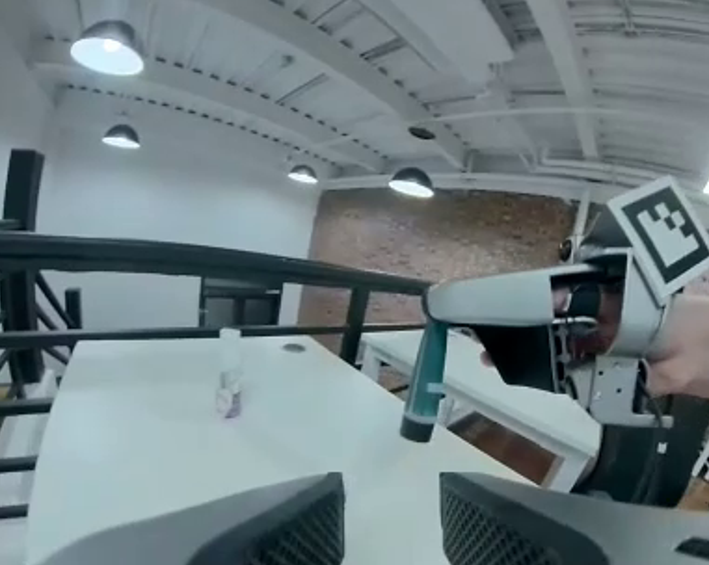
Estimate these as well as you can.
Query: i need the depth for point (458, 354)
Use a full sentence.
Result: The camera sees point (458, 354) at a depth of 100.0 centimetres.
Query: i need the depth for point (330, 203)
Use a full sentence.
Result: The camera sees point (330, 203) at a depth of 657.1 centimetres.
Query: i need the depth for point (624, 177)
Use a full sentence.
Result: The camera sees point (624, 177) at a depth of 226.6 centimetres.
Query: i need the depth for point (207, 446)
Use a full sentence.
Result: The camera sees point (207, 446) at a depth of 32.1 centimetres.
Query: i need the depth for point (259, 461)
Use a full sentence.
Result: The camera sees point (259, 461) at a depth of 31.6 centimetres.
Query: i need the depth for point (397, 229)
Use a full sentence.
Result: The camera sees point (397, 229) at a depth of 510.3 centimetres.
